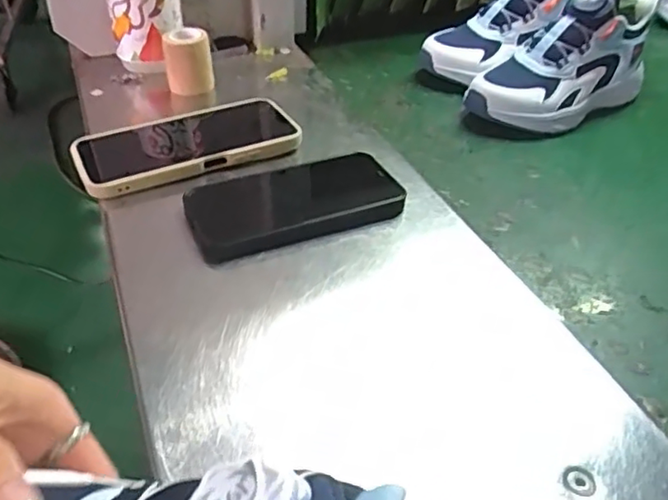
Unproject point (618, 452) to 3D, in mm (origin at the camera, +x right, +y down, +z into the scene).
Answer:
(137, 97, 297)

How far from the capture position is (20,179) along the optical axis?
200.0cm

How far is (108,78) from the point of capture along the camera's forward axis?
1.984 ft

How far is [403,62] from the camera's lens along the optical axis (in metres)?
0.726

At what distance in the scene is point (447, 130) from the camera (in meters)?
0.603

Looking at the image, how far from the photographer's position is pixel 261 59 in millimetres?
668

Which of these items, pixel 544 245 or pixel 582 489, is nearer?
pixel 582 489

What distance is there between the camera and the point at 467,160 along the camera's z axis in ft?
1.837

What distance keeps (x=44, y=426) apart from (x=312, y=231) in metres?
0.212

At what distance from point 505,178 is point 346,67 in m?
0.287

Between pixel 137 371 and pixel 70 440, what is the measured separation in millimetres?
68

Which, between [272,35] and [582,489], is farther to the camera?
[272,35]

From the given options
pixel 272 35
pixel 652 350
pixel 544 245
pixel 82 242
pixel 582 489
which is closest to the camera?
pixel 582 489

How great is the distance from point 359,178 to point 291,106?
0.480 ft

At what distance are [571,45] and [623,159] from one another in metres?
0.129

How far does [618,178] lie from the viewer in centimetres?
54.6

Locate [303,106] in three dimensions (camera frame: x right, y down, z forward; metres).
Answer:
(-0.028, -0.131, 0.565)

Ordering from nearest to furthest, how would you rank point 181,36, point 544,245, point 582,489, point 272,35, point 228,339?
point 582,489, point 228,339, point 544,245, point 181,36, point 272,35

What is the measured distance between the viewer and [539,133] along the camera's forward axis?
1.994ft

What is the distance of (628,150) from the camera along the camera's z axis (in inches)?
23.06

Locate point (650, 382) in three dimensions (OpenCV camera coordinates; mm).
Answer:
(187, 79, 367)

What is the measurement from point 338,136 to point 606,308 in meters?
0.253

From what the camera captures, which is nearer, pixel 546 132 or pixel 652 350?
pixel 652 350
